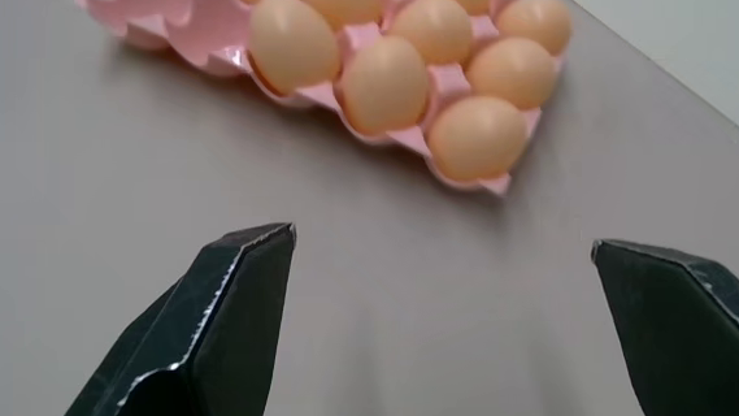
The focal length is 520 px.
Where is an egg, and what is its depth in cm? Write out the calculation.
Pixel: (299, 64)
Endpoints: (249, 54), (329, 27)
Apparent span = sqrt((329 - 249)^2 + (54 - 27)^2) = 84 px
Actual span: about 3.8 cm
Distance = focal length * actual span / apparent span = 520 * 3.8 / 84 = 23.5 cm
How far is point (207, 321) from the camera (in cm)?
6.2
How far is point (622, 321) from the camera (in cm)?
9.3
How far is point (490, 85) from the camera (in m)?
0.25
